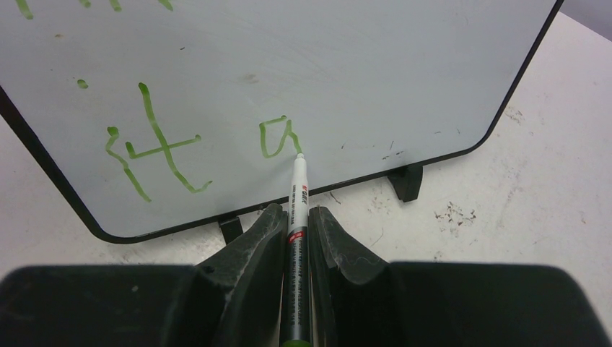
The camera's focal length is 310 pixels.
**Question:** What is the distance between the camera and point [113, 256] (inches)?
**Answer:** 8.3

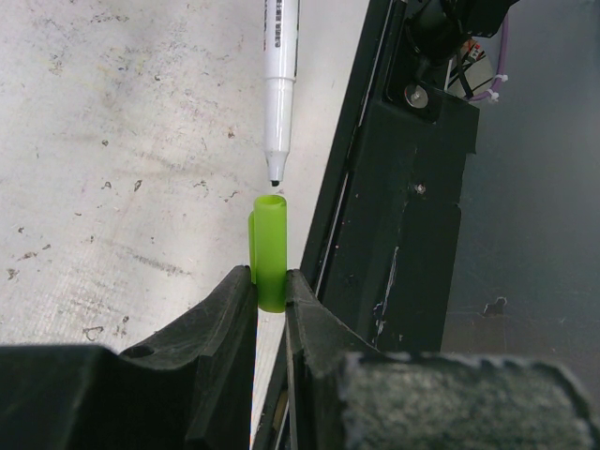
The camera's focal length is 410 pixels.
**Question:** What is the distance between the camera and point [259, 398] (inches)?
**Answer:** 13.1

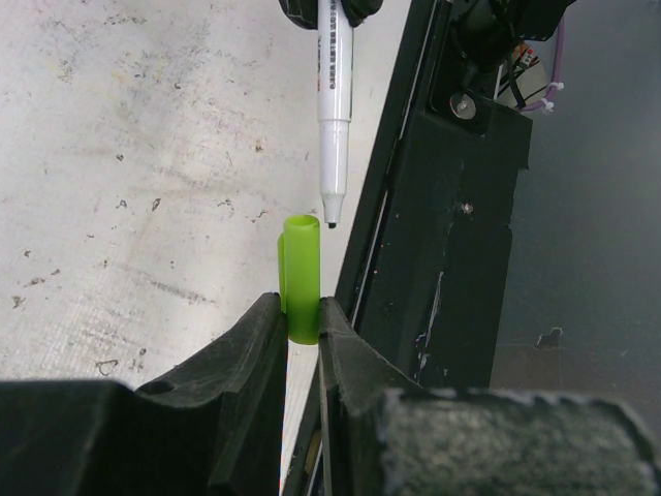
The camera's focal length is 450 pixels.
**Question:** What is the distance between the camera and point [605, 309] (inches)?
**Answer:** 18.6

